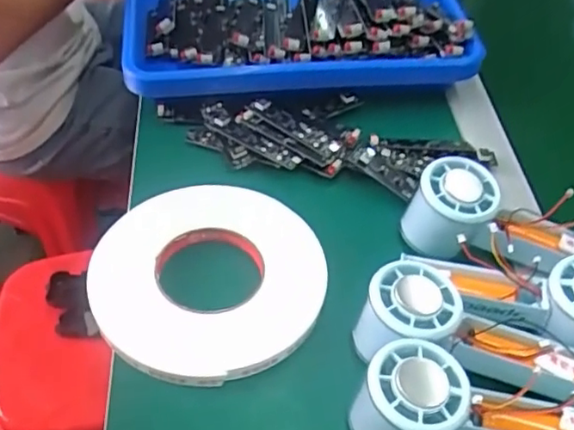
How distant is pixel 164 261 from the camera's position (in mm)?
456

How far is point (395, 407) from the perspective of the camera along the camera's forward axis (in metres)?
0.334

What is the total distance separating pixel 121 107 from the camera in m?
0.890

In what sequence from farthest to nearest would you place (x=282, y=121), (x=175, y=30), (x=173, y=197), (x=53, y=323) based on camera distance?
(x=53, y=323) → (x=175, y=30) → (x=282, y=121) → (x=173, y=197)

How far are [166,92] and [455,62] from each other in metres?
0.270

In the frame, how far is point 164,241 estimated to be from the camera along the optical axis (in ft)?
1.509

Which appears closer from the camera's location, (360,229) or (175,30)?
(360,229)

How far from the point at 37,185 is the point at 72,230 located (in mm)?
92

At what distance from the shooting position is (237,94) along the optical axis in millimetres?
567

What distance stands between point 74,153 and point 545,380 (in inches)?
27.81

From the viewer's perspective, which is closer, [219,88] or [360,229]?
[360,229]

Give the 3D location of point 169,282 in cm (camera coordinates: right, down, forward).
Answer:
(-9.2, 5.3, 47.4)

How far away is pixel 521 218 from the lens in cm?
47.1

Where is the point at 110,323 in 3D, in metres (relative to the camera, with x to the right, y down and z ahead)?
(-0.119, 0.074, 0.402)

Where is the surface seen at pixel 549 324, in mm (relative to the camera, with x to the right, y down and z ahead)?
(169, 71, 405)

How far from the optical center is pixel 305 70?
0.574 m

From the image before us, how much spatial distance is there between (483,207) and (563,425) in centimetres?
15.5

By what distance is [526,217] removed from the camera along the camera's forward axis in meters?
0.471

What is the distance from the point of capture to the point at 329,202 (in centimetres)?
52.2

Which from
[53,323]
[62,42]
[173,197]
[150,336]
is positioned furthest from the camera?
[62,42]

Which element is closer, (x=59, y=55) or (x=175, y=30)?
(x=175, y=30)

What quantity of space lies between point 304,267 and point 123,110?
54.4cm

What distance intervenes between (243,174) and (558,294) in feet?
0.870
